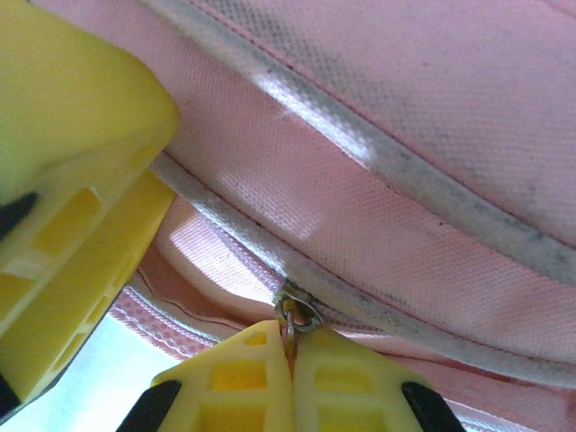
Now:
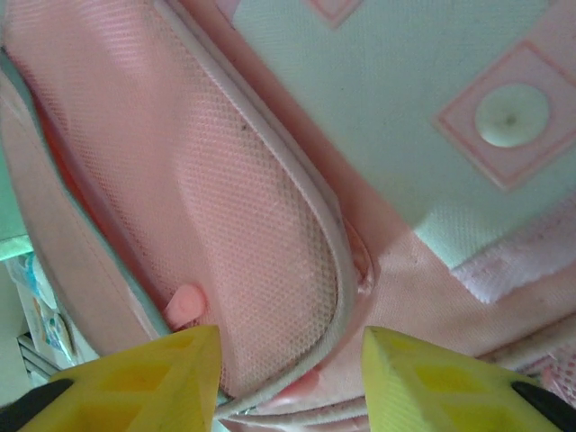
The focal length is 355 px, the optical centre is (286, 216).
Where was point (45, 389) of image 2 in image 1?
on the gripper
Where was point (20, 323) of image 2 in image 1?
out of view
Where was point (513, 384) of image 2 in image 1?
on the gripper
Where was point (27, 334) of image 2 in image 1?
out of view
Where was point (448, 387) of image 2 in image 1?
on the gripper
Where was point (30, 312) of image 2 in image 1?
out of view
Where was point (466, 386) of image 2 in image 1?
on the gripper
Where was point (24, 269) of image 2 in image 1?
out of view
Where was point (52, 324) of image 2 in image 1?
out of view
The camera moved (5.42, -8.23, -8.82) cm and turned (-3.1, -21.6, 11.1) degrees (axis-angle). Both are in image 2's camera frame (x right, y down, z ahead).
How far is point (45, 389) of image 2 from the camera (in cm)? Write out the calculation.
In image 1: it moves with the camera, so can't triangulate
Depth ≈ 6.2 cm
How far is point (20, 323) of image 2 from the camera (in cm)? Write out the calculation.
In image 1: out of view, so can't triangulate
Depth ≈ 65.0 cm
